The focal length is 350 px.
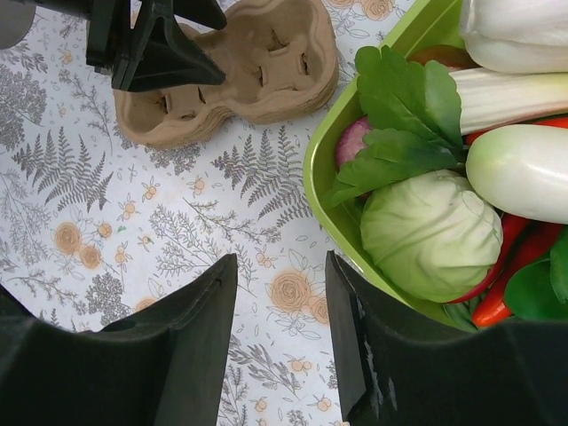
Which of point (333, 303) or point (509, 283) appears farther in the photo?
point (509, 283)

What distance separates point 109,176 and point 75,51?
0.541 feet

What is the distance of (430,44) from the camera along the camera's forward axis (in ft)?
0.936

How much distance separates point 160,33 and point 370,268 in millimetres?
216

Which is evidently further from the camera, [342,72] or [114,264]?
[114,264]

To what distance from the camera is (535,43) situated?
0.197 m

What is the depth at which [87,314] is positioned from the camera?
0.427 meters

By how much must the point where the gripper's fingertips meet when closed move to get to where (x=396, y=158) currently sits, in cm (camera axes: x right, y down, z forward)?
(7.5, -5.8, 8.0)

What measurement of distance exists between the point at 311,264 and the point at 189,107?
0.673ft

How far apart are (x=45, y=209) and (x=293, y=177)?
325mm

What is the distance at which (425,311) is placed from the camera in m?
0.272

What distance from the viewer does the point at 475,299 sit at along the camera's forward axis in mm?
277

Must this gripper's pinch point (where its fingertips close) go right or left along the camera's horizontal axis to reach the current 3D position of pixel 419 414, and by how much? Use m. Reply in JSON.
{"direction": "right", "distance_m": 0.023}

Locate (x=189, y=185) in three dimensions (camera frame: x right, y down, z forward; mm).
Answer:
(-107, -35, 392)

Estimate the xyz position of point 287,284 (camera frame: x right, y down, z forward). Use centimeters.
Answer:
(0.3, 7.1, 36.6)

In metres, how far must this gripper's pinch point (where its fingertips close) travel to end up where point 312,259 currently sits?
0.214

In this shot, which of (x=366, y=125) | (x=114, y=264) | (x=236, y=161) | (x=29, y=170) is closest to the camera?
(x=366, y=125)

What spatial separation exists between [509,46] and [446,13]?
0.323 feet

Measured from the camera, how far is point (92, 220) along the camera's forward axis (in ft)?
1.391

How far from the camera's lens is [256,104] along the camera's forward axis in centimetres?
29.8

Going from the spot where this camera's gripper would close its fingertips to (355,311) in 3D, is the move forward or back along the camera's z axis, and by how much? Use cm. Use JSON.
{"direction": "back", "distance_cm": 6.1}

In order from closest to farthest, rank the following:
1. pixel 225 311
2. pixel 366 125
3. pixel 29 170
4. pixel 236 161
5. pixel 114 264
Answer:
pixel 225 311, pixel 366 125, pixel 236 161, pixel 114 264, pixel 29 170

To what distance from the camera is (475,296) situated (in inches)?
10.82

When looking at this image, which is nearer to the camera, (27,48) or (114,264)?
(114,264)

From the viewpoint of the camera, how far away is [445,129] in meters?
0.219

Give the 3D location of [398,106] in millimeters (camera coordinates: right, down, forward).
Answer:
(78, -74, 235)

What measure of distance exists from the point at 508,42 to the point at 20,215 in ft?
1.792
